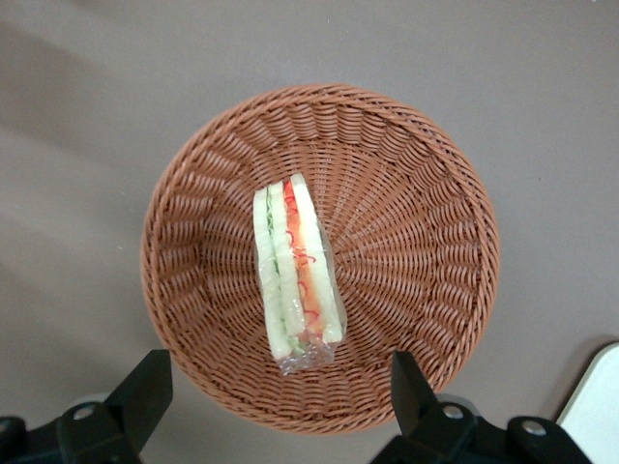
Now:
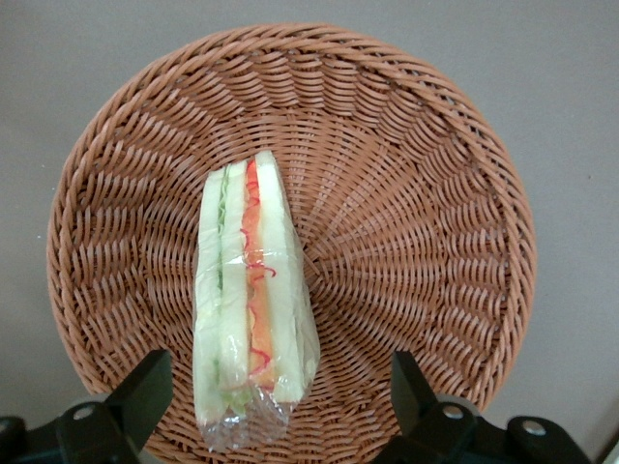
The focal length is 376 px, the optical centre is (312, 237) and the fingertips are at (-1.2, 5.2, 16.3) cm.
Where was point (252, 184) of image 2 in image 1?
[290, 198]
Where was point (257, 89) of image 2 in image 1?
[288, 129]
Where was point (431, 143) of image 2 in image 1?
[418, 161]
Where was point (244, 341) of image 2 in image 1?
[300, 305]
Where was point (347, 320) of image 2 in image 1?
[363, 298]
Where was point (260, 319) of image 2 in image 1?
[309, 290]
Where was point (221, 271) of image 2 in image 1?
[276, 261]
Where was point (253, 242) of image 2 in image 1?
[297, 239]
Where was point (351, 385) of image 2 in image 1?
[368, 349]
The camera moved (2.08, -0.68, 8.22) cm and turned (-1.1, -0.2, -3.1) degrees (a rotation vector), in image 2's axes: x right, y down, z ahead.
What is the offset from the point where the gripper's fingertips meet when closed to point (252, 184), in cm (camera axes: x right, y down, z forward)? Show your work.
Match in image 1: (290, 198)
Lens distortion: small
With the camera's turn undone = (290, 198) rotated by (1.1, 0.2, 3.1) degrees = (294, 190)
Parallax in x = 294 - 252 = 42 px
Pixels from centre = 294 - 312 = -18 px
Depth = (focal length × move right - pixels from centre × move ahead) / parallax = (376 × 2.08 - (-18) × 8.22) / 42 = (782.08 - (-147.96)) / 42 = 930.04 / 42 = 22.1 cm
Right of the camera = (x - centre x) × depth / focal length = (252 - 312) × 22.1 / 376 = -3.5 cm
Down from the camera = (y - centre y) × depth / focal length = (184 - 237) × 22.1 / 376 = -3.1 cm
From the fingertips = (right, down, depth) - fingertips = (-3.5, -3.1, 22.1) - (-1.2, 5.2, 16.3) = (-2.3, -8.3, 5.8) cm
Between the fingers? no
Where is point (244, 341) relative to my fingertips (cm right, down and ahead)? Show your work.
Match in image 1: (300, 305)
Lens distortion: small
With the camera's turn undone = (300, 305) rotated by (1.1, 0.2, 3.1) degrees = (298, 297)
Parallax in x = 298 - 244 = 54 px
Pixels from centre = 298 - 312 = -14 px
Depth = (focal length × move right - pixels from centre × move ahead) / parallax = (376 × 2.08 - (-14) × 8.22) / 54 = (782.08 - (-115.08)) / 54 = 897.16 / 54 = 16.6 cm
Right of the camera = (x - centre x) × depth / focal length = (244 - 312) × 16.6 / 376 = -3.0 cm
Down from the camera = (y - centre y) × depth / focal length = (341 - 237) × 16.6 / 376 = 4.6 cm
From the fingertips = (right, down, depth) - fingertips = (-3.0, 4.6, 16.6) - (-1.2, 5.2, 16.3) = (-1.8, -0.6, 0.3) cm
Between the fingers? yes
